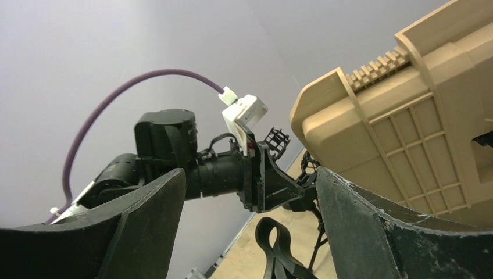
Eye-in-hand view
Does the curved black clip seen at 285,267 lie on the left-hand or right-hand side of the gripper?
Right.
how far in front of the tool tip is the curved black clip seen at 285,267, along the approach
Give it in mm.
31 mm.
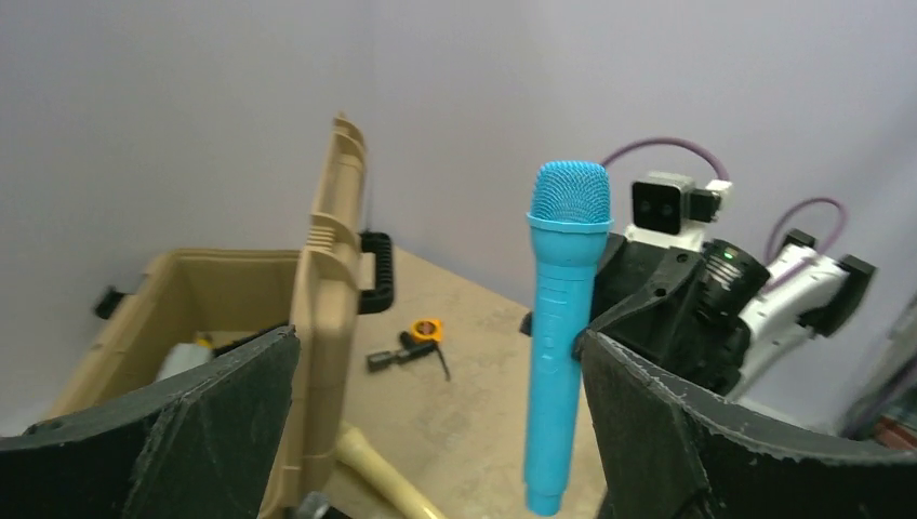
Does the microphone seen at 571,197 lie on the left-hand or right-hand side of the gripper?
Right.
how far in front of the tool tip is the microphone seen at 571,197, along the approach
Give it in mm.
112 mm.
